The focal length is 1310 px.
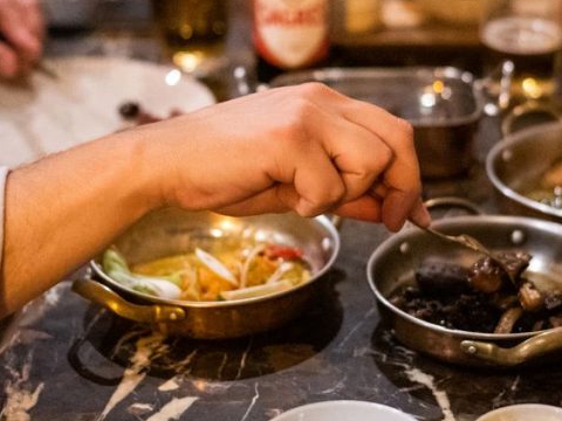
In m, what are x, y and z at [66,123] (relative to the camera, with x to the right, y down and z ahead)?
(-0.35, -0.14, 2.17)

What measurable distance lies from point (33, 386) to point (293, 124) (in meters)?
0.44

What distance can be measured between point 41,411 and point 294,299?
312 mm

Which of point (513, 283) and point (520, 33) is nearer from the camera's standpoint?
point (513, 283)

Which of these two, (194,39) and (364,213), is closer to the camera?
(364,213)

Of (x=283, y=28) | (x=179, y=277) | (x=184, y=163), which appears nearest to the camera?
(x=184, y=163)

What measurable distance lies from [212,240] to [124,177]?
0.41 metres

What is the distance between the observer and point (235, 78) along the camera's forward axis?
89.9 inches

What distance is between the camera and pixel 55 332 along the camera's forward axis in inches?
64.2

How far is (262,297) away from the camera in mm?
1517

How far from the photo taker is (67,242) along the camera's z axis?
4.62 feet

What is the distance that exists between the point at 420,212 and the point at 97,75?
3.15ft

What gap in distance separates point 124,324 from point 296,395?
0.27 metres

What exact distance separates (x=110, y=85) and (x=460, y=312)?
99 centimetres

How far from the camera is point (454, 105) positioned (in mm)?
2004

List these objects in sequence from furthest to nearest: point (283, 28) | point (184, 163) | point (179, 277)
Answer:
point (283, 28), point (179, 277), point (184, 163)

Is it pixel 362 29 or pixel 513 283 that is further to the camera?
pixel 362 29

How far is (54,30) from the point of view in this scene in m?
2.56

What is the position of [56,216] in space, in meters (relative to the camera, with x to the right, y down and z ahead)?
(-0.24, 0.01, 1.40)

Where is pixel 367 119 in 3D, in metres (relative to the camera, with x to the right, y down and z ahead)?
(0.09, -0.10, 1.43)

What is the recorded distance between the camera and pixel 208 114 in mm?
1439

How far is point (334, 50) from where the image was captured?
7.89ft

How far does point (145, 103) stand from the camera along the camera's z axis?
2.21 m
